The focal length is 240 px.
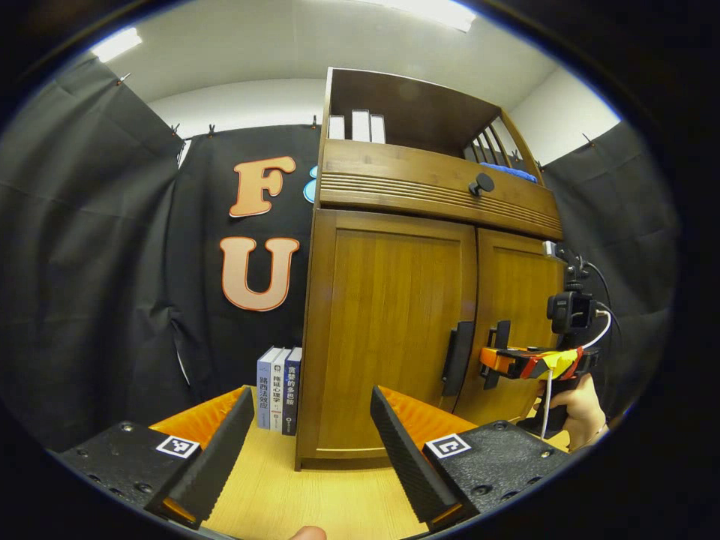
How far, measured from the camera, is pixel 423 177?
0.336 m

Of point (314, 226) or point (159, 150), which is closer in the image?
point (314, 226)

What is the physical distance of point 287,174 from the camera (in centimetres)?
76.2

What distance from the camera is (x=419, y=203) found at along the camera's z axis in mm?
329

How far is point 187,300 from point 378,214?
72.5cm

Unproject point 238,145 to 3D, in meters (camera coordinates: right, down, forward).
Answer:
(-0.458, -0.576, 0.750)

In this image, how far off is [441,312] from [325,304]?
0.171 metres

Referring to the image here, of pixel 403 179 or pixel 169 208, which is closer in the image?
pixel 403 179

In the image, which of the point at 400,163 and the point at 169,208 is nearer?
the point at 400,163

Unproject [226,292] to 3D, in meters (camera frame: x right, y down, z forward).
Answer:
(-0.452, 0.086, 0.720)

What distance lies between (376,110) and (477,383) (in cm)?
79.9

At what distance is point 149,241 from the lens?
56.3cm

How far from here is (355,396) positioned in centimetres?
31.1

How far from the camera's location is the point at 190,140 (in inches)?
28.73

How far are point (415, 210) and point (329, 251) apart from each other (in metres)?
0.141

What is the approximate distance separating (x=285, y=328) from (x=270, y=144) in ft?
2.576

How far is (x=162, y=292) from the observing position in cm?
59.3

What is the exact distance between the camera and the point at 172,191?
25.89 inches

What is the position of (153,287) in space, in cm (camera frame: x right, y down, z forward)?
(-65.9, 6.3, 56.0)

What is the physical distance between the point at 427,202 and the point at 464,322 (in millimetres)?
199

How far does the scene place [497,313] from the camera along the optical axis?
0.352m
